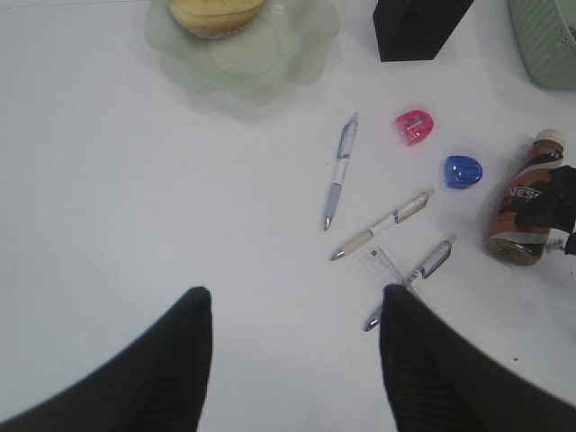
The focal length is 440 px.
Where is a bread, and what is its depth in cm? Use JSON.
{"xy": [211, 18], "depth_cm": 49.5}
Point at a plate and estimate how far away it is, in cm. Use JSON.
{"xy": [283, 49], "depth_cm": 55.0}
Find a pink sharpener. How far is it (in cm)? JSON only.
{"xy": [415, 125], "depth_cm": 52.5}
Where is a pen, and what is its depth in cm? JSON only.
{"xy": [412, 206], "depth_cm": 50.5}
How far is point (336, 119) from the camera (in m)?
0.535
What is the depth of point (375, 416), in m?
0.448
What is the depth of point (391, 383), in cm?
10.9
